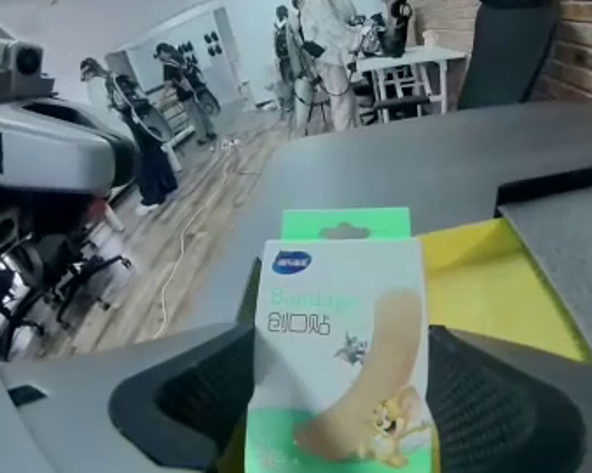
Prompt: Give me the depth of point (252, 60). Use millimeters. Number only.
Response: 4069

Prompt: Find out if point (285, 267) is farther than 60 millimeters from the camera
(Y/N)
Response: Y

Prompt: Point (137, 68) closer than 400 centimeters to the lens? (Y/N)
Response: N

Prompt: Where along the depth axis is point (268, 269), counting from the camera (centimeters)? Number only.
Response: 10.5

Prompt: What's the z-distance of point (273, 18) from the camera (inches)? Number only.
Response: 137.3

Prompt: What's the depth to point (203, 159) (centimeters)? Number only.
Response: 326.8

